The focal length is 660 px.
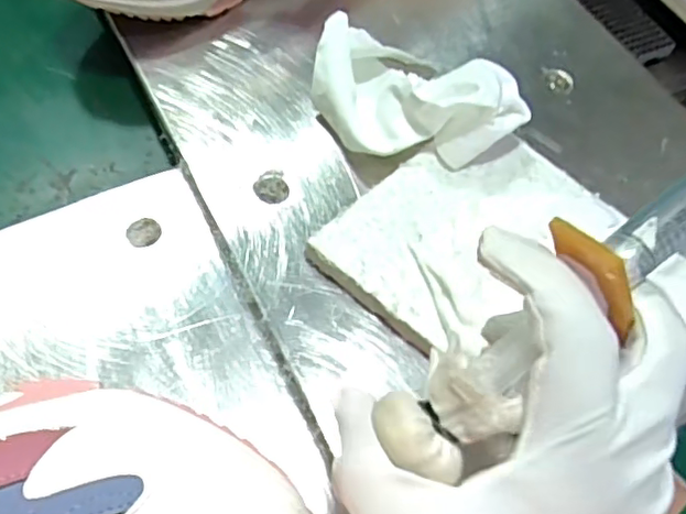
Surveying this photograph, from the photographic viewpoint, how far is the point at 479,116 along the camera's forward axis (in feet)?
1.131

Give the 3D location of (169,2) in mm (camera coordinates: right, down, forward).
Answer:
(-105, -154, 391)

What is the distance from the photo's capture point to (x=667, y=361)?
0.201 m

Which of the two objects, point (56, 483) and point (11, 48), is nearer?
point (56, 483)

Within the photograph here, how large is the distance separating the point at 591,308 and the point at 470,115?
0.178m

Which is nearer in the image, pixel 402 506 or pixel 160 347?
pixel 402 506

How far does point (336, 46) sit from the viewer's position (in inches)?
14.29

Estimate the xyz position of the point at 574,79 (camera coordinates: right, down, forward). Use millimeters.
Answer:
(144, -110, 416)

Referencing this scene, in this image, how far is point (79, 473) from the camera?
0.192 m

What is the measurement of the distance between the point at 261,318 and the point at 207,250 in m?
0.048

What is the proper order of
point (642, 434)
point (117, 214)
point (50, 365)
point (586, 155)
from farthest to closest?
point (586, 155) > point (117, 214) > point (50, 365) > point (642, 434)

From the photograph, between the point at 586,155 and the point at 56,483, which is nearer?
the point at 56,483

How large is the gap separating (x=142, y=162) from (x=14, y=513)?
261 millimetres

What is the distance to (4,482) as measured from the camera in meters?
0.188

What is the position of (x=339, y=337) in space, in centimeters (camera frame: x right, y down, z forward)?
(-0.2, 3.9, 31.7)

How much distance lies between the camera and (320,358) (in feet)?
1.021

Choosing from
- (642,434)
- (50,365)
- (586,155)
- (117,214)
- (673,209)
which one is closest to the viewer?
(642,434)

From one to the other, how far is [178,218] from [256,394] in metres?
0.106

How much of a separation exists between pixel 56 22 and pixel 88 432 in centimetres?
35.9

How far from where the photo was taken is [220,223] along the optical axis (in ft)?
1.132

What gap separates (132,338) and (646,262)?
0.722 feet

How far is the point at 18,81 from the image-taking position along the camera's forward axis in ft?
1.365

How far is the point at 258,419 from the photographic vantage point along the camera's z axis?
0.293 meters
